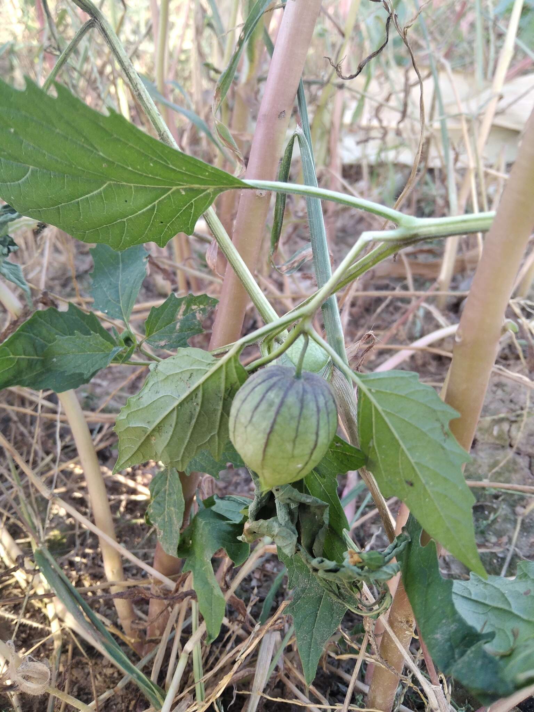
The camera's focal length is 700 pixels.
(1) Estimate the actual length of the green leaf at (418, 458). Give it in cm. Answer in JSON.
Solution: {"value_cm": 5.0}
